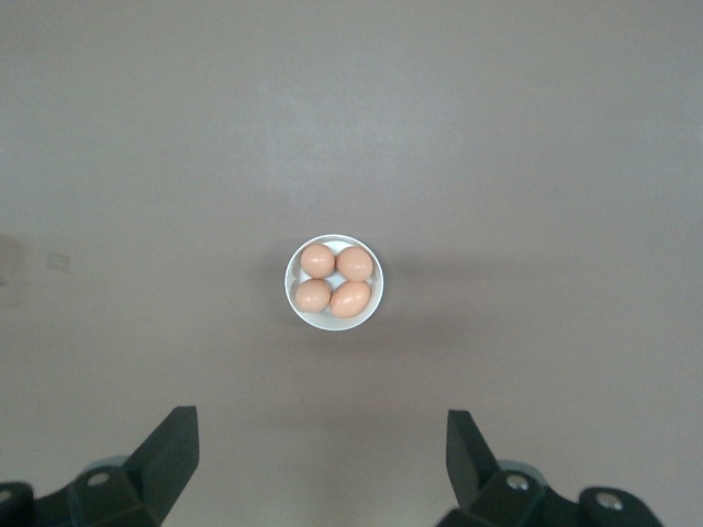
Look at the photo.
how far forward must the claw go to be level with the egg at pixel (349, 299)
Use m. 0.335 meters from the fingertips.
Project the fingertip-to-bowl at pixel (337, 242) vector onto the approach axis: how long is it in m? Something like 0.380 meters.
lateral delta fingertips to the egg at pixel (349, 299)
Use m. Close to 0.009 meters right.
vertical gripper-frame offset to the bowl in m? You need 0.045 meters up.
